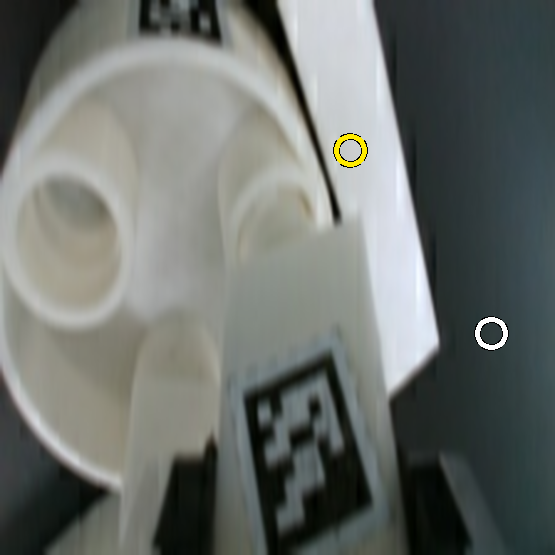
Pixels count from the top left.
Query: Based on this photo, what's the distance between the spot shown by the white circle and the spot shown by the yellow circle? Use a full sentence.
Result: Going straight from the spot shown by the white circle to the spot shown by the yellow circle covers 0.141 meters.
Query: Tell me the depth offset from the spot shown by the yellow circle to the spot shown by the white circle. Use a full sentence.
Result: The depth of the spot shown by the white circle minus the depth of the spot shown by the yellow circle comes out to 0.099 meters.
